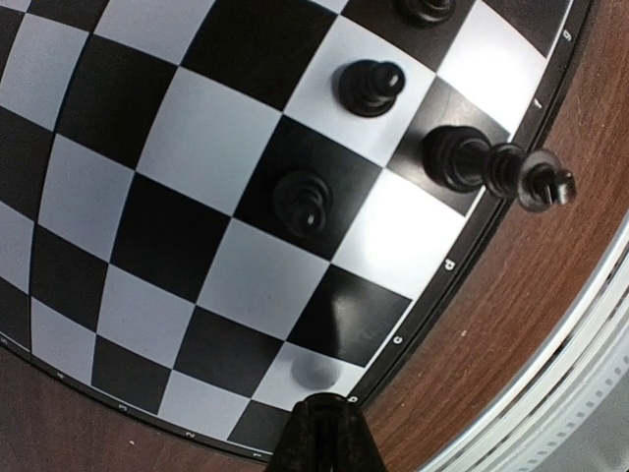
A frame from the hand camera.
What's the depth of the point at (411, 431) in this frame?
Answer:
Around 6.2 inches
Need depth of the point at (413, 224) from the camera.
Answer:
Around 3.8 inches
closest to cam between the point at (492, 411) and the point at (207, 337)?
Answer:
The point at (207, 337)
